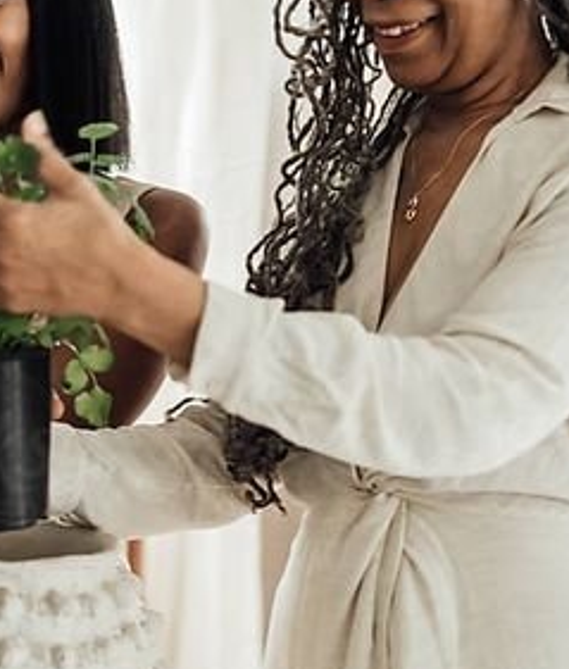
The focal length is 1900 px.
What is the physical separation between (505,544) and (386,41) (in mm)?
368

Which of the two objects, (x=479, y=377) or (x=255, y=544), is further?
(x=255, y=544)

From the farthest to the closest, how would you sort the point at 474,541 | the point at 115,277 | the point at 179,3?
the point at 179,3, the point at 474,541, the point at 115,277

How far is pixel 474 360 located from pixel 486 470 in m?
0.09

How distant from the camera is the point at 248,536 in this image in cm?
416

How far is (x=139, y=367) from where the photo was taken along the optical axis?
164cm

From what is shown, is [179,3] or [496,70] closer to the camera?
[496,70]

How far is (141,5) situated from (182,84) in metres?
0.18

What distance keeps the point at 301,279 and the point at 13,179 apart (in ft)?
1.42

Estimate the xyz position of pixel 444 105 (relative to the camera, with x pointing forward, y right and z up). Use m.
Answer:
(1.46, 0.12, 0.17)

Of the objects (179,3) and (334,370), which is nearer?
(334,370)

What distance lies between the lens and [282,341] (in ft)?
3.65

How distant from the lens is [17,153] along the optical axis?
3.41 ft

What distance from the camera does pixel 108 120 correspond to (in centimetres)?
167

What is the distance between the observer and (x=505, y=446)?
1185 millimetres

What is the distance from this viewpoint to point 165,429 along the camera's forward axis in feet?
4.72

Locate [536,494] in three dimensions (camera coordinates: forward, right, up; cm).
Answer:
(133, 17, -11)

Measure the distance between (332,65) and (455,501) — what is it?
0.40 meters

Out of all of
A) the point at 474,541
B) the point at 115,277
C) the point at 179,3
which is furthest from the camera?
the point at 179,3

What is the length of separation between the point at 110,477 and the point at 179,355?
0.27 metres

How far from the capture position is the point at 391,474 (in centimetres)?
132

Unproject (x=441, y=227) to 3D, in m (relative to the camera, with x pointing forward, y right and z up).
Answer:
(1.36, 0.11, 0.08)

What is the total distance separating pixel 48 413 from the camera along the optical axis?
1.13m
